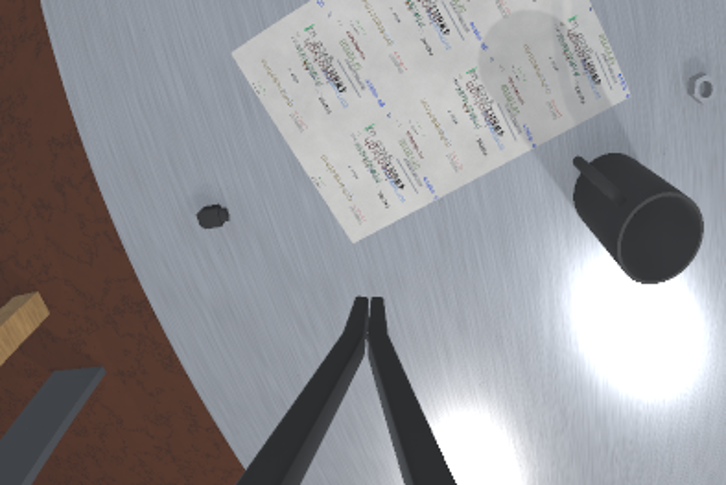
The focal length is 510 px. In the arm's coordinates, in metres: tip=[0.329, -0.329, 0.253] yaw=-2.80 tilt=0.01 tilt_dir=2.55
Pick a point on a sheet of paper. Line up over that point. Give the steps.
Sheet of paper: pixel (435, 65)
Going straight down, the gripper lands at: (389, 121)
Gap right in the image ≈ 0.039 m
Gap up in the image ≈ 0.050 m
Image right, in the arm's axes = (cos(yaw), sin(yaw)) = (cos(-2.80), sin(-2.80)) = (-0.942, -0.335)
Image up, in the arm's axes = (-sin(yaw), cos(yaw)) = (0.335, -0.942)
Move = gap right * image right + gap up * image up = 0.039 * (-0.942, -0.335) + 0.050 * (0.335, -0.942) = (-0.020, -0.060) m
New position = tip + move = (0.329, -0.329) + (-0.020, -0.060) = (0.309, -0.389) m
Length of the move = sqrt((-0.020)^2 + (-0.060)^2) = 0.063 m
Already lined up (within 0.02 m)? 0.063 >= 0.02, so no
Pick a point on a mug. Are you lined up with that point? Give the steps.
Mug: pixel (651, 231)
Going straight down, the gripper lands at: (389, 121)
Gap right in the image ≈ 0.242 m
Gap up in the image ≈ -0.086 m
Image right, in the arm's axes = (cos(yaw), sin(yaw)) = (cos(-2.80), sin(-2.80)) = (-0.942, -0.335)
Image up, in the arm's axes = (-sin(yaw), cos(yaw)) = (0.335, -0.942)
Move = gap right * image right + gap up * image up = 0.242 * (-0.942, -0.335) + (-0.086) * (0.335, -0.942) = (-0.257, 0.000) m
New position = tip + move = (0.329, -0.329) + (-0.257, 0.000) = (0.072, -0.329) m
Length of the move = sqrt((-0.257)^2 + 0.000^2) = 0.257 m
Lined up (within 0.02 m)? 0.257 >= 0.02, so no
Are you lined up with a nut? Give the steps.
Nut: pixel (708, 91)
Going straight down, the gripper lands at: (389, 121)
Gap right in the image ≈ 0.304 m
Gap up in the image ≈ 0.044 m
Image right, in the arm's axes = (cos(yaw), sin(yaw)) = (cos(-2.80), sin(-2.80)) = (-0.942, -0.335)
Image up, in the arm's axes = (-sin(yaw), cos(yaw)) = (0.335, -0.942)
Move = gap right * image right + gap up * image up = 0.304 * (-0.942, -0.335) + 0.044 * (0.335, -0.942) = (-0.272, -0.143) m
New position = tip + move = (0.329, -0.329) + (-0.272, -0.143) = (0.057, -0.472) m
Length of the move = sqrt((-0.272)^2 + (-0.143)^2) = 0.307 m
Lined up (within 0.02 m)? 0.307 >= 0.02, so no
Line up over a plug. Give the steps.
Plug: pixel (212, 216)
Going straight down, the gripper lands at: (389, 121)
Gap right in the image ≈ -0.167 m
Gap up in the image ≈ -0.086 m
Image right, in the arm's axes = (cos(yaw), sin(yaw)) = (cos(-2.80), sin(-2.80)) = (-0.942, -0.335)
Image up, in the arm's axes = (-sin(yaw), cos(yaw)) = (0.335, -0.942)
Move = gap right * image right + gap up * image up = -0.167 * (-0.942, -0.335) + (-0.086) * (0.335, -0.942) = (0.129, 0.137) m
New position = tip + move = (0.329, -0.329) + (0.129, 0.137) = (0.458, -0.192) m
Length of the move = sqrt(0.129^2 + 0.137^2) = 0.188 m
Already lined up (within 0.02 m)? 0.188 >= 0.02, so no
